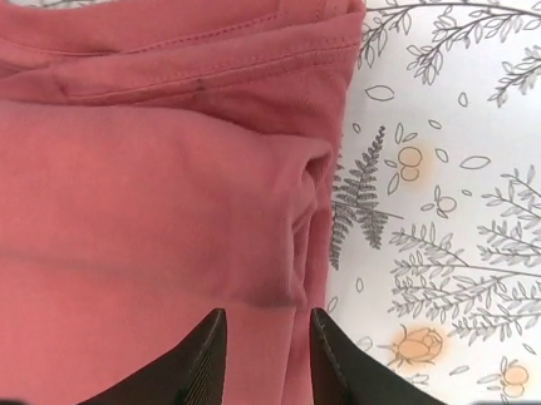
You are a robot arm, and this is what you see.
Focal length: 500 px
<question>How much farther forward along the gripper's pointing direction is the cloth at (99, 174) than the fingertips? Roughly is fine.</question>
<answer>2 inches</answer>
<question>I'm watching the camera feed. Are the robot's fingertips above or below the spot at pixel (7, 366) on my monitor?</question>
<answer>Above</answer>
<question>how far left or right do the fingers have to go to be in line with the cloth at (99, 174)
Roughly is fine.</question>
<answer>Left by 2 inches</answer>
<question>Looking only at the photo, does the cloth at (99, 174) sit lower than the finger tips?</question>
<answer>No</answer>
